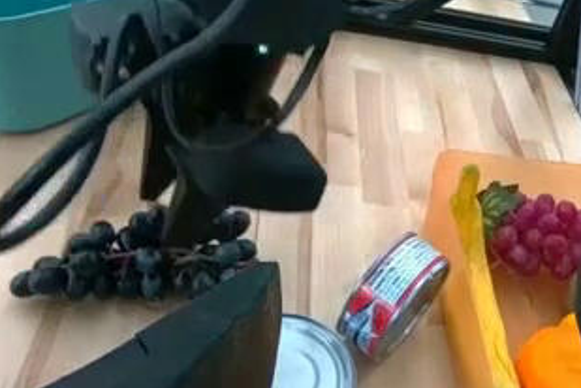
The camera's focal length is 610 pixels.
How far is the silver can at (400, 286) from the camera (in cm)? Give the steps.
Physical span ≈ 7.9 cm
Endpoints: (352, 342), (434, 249)
Span in pixels = √((434 - 352)² + (342 - 249)²) = 124 px
Distance from the camera = focal length × physical span / span in pixels = 610 × 7.9 / 124 = 38.9 cm
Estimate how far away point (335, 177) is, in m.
0.557
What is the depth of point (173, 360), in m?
0.069
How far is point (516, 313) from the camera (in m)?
0.484
